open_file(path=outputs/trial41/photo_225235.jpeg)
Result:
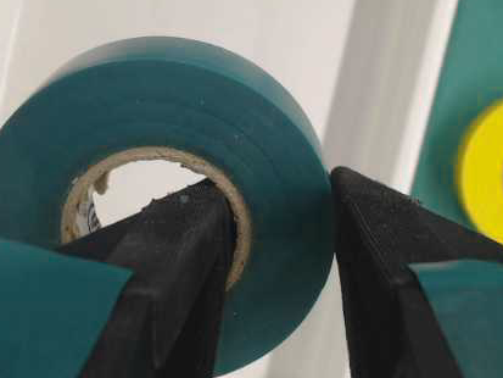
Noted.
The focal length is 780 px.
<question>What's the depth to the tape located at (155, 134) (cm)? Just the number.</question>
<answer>14.4</answer>
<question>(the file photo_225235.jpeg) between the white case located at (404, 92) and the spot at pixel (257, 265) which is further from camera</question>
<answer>white case located at (404, 92)</answer>
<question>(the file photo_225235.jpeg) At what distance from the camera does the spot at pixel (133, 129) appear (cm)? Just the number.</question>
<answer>14.3</answer>
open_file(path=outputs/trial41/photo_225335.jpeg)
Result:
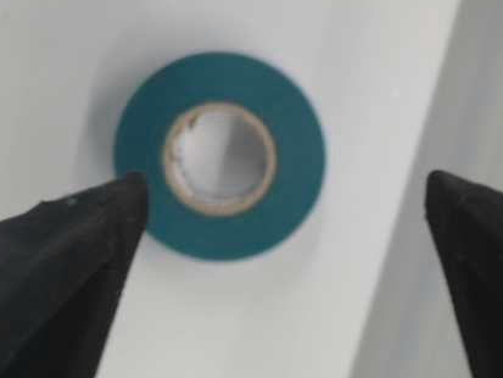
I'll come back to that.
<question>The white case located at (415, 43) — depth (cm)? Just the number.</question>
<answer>26.1</answer>
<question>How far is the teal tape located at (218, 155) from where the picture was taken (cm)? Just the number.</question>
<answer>26.7</answer>
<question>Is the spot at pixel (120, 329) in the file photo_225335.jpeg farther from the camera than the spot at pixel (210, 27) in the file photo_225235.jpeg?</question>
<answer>No.</answer>
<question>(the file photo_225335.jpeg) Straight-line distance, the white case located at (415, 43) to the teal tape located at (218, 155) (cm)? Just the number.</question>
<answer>7.7</answer>
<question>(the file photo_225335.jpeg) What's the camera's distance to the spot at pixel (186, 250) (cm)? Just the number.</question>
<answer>25.2</answer>
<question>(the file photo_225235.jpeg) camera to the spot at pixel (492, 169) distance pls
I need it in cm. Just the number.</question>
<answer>34.6</answer>
